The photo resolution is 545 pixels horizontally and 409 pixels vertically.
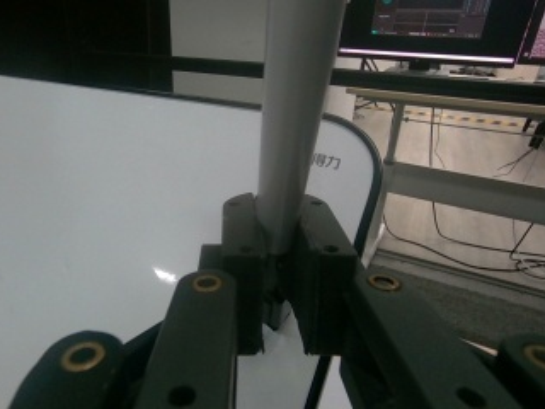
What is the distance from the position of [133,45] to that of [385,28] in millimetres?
937

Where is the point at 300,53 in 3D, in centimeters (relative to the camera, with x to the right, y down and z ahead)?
(0.4, -2.5, 6.1)

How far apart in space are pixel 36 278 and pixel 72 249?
0.020 m

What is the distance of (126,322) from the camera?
5.48 inches

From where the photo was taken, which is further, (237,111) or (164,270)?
(237,111)

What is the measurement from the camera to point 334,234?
0.280 feet

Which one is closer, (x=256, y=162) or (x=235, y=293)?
(x=235, y=293)

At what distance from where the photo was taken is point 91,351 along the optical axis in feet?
0.184

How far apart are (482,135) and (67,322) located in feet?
8.783

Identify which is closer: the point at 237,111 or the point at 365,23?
the point at 237,111

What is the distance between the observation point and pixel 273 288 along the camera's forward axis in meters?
0.102

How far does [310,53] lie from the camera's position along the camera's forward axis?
61 millimetres

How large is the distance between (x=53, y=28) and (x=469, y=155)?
2.092 meters

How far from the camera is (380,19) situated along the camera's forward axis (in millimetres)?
1388

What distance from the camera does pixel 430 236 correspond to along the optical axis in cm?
183.7

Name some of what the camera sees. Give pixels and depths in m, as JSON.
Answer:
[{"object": "pale grey marker", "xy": [297, 109], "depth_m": 0.069}]

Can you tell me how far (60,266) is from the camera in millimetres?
157

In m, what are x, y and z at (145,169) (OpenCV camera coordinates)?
(-0.060, -0.016, 0.170)
